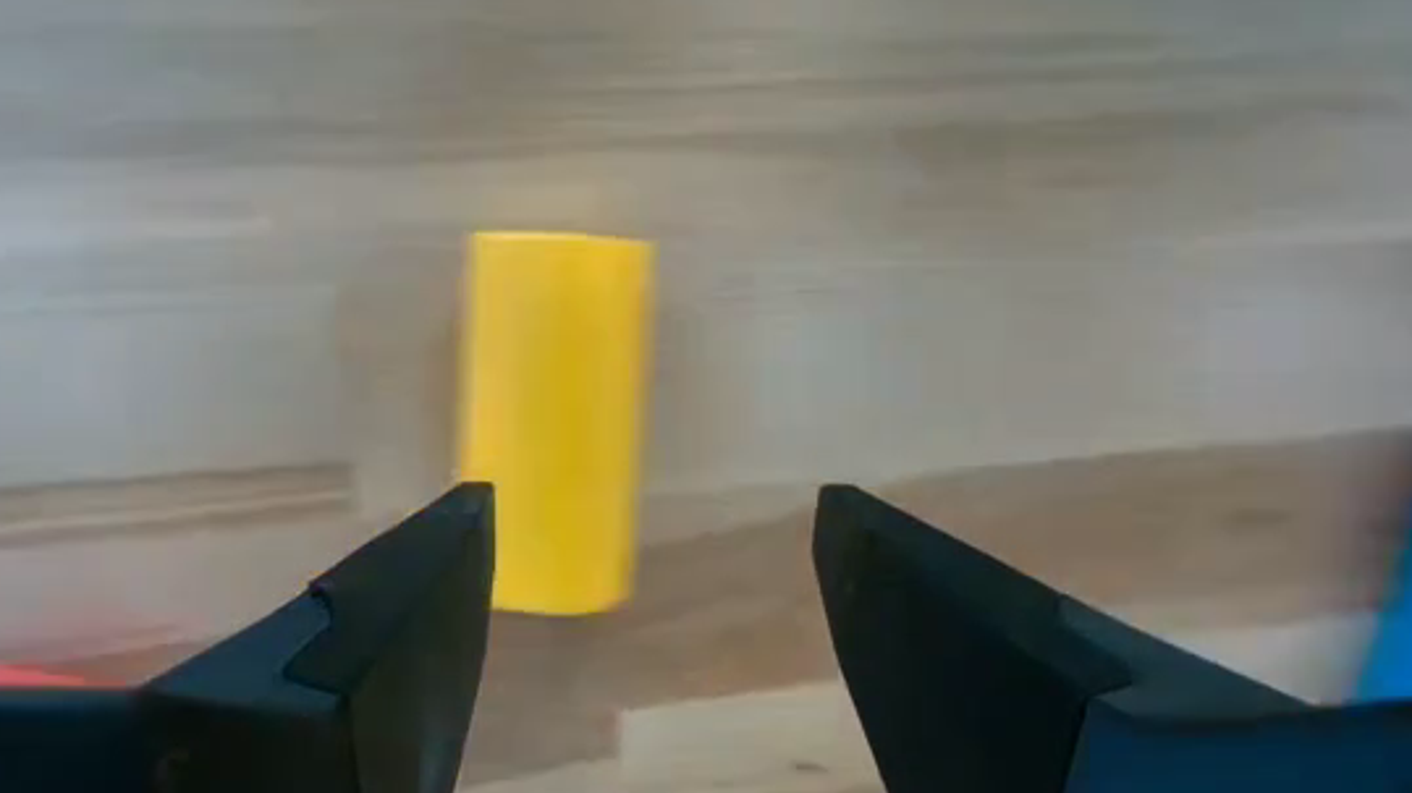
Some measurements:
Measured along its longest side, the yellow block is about 6 cm.
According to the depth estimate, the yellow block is 13 cm from the camera.
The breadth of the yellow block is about 3 cm.
